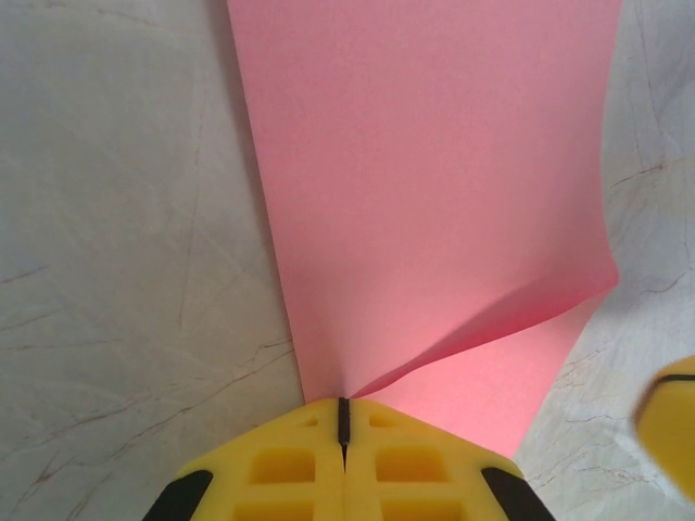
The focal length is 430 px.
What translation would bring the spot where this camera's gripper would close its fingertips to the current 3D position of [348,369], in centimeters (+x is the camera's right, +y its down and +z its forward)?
(0.1, -1.2, -0.1)

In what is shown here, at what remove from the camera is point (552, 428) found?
144mm

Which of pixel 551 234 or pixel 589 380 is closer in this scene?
pixel 551 234

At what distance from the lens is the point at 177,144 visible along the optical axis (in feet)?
0.208

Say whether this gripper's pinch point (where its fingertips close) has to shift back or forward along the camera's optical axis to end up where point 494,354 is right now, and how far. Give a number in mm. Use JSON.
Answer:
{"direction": "forward", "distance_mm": 23}

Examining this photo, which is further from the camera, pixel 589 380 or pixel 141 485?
pixel 589 380

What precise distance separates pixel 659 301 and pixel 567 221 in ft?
0.250

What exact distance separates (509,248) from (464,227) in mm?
18

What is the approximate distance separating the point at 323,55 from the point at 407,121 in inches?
0.82

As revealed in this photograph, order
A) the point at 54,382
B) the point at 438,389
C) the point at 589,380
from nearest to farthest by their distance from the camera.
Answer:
the point at 54,382, the point at 438,389, the point at 589,380

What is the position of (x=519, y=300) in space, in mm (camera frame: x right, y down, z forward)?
(48, 10, 115)

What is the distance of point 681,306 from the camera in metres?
0.169

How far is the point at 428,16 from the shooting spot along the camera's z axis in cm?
7.8

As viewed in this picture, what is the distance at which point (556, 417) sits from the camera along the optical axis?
144mm

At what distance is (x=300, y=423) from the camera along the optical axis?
0.078m

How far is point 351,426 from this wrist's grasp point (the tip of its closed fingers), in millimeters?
17

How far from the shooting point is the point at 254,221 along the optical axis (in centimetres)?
7.3

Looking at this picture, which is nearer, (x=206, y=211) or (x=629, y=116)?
(x=206, y=211)

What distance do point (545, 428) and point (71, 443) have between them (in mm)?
137

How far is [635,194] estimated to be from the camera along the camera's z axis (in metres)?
0.130

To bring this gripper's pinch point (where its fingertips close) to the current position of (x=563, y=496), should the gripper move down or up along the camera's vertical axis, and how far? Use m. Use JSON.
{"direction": "down", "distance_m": 0.056}

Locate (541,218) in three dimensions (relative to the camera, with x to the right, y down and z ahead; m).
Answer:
(0.052, -0.011, 0.110)

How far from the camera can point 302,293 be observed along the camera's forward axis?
8.1 centimetres

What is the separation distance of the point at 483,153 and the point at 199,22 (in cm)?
6.2

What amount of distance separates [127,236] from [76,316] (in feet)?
0.047

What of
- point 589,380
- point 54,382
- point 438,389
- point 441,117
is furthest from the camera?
point 589,380

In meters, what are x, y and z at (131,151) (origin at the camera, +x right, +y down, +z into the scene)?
(-0.030, -0.016, 0.061)
